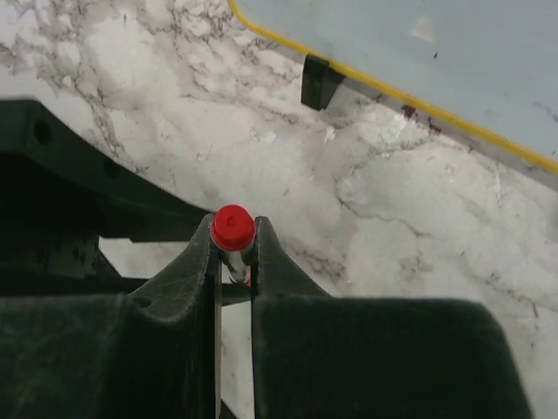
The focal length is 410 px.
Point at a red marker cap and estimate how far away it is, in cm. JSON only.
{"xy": [233, 227], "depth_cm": 11.2}
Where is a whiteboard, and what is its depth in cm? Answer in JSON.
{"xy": [456, 17], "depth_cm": 14.9}
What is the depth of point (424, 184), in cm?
20.9
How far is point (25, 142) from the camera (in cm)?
12.0
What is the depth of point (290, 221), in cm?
24.5
